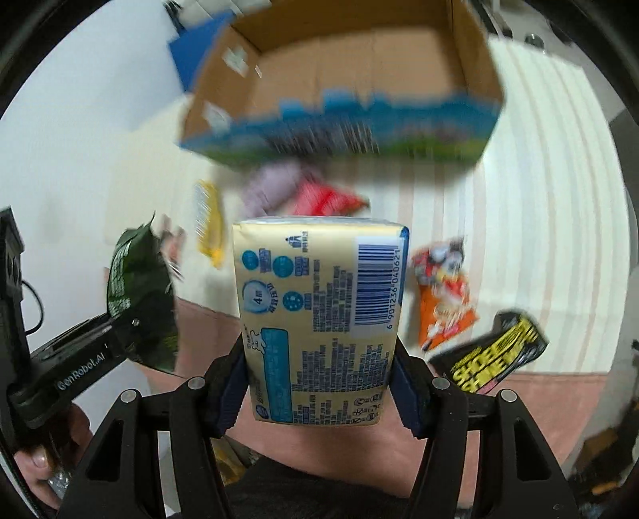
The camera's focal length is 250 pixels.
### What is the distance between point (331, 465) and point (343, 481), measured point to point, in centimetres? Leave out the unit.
3.3

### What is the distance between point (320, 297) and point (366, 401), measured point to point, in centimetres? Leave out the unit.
5.6

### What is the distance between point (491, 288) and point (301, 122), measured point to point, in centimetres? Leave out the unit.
23.6

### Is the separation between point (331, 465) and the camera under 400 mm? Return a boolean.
True

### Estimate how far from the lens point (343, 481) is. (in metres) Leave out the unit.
0.239

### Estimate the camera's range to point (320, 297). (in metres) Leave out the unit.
0.083

